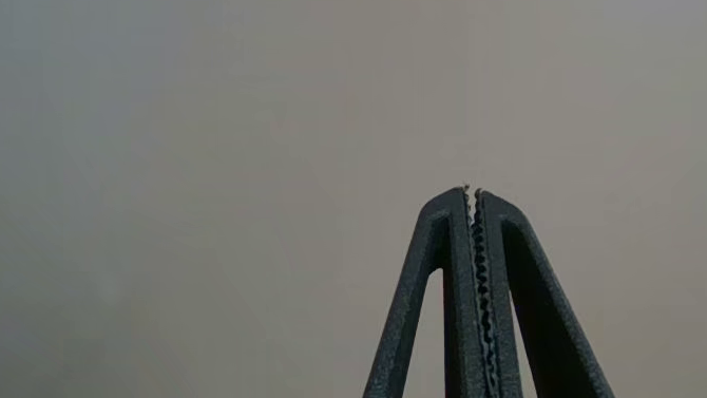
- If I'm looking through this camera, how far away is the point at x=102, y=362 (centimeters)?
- 73.4 centimeters
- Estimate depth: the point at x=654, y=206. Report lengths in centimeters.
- 50.2 centimeters
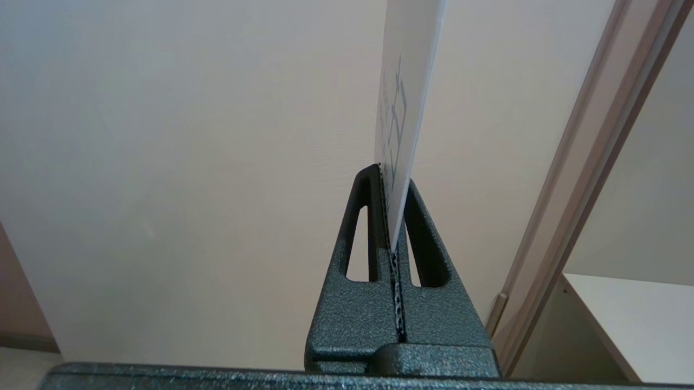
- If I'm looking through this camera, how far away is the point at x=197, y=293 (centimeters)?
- 67.1 centimeters
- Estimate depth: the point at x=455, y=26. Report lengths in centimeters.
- 42.9 centimeters
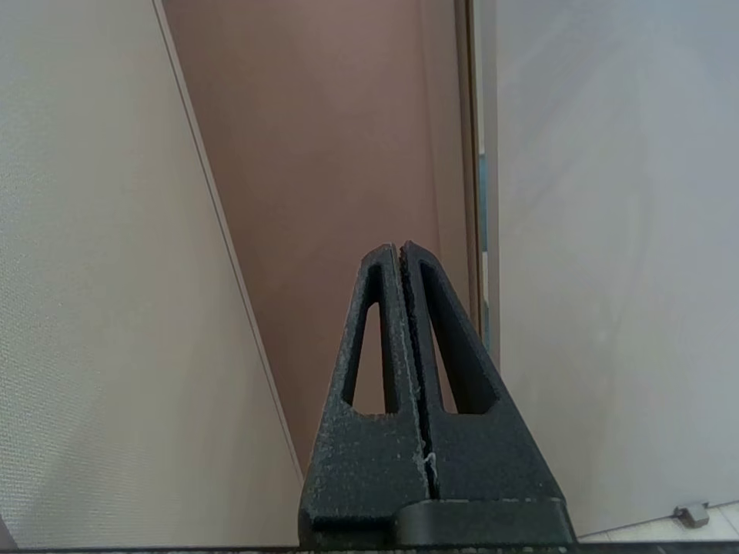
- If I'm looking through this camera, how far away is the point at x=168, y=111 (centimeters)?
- 43.9 centimeters
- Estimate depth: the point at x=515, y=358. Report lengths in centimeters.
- 65.0 centimeters
